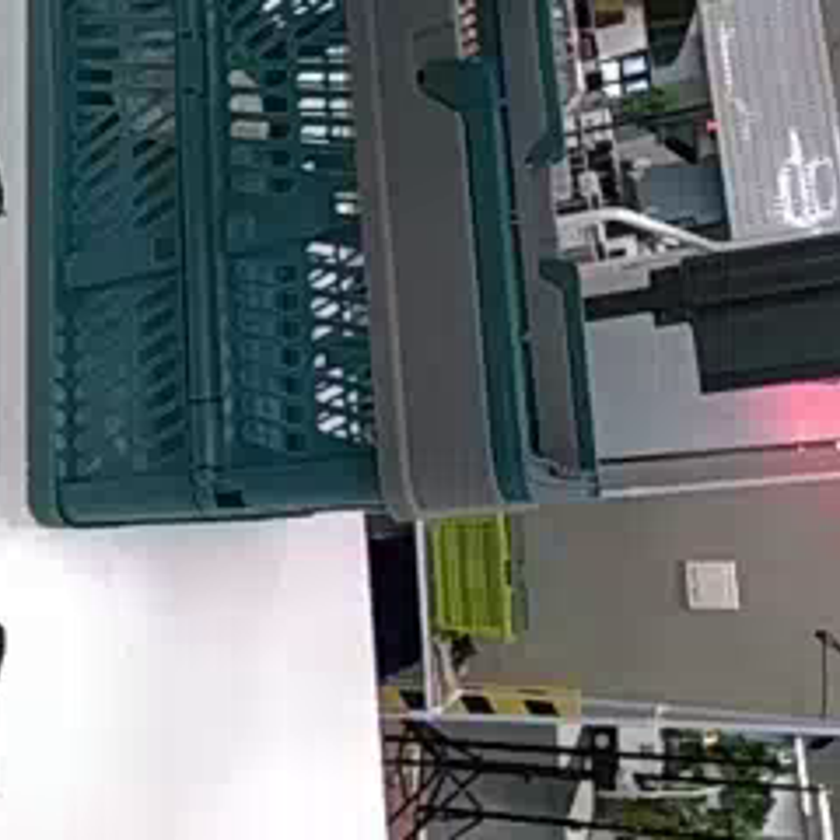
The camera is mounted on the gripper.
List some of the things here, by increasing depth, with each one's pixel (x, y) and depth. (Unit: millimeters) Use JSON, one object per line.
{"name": "teal plastic crate", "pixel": [197, 299], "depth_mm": 354}
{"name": "lime green crate", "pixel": [470, 558], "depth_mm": 1999}
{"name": "green potted plant", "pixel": [649, 103], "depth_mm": 7769}

